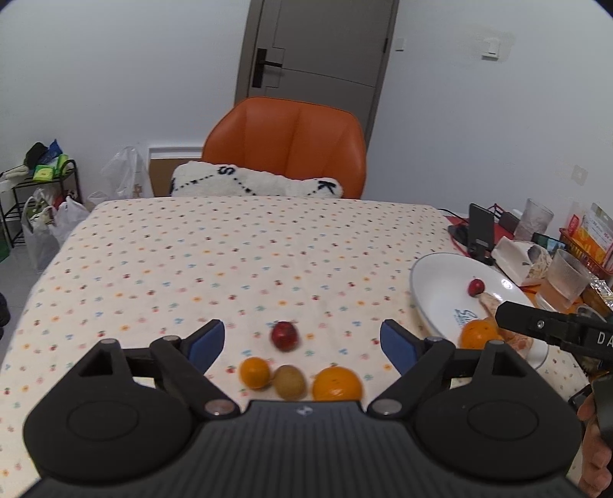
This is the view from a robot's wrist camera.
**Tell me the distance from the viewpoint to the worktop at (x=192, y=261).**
12.6 inches

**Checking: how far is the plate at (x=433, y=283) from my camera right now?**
13.1 inches

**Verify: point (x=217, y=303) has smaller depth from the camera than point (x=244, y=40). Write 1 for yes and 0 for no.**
1

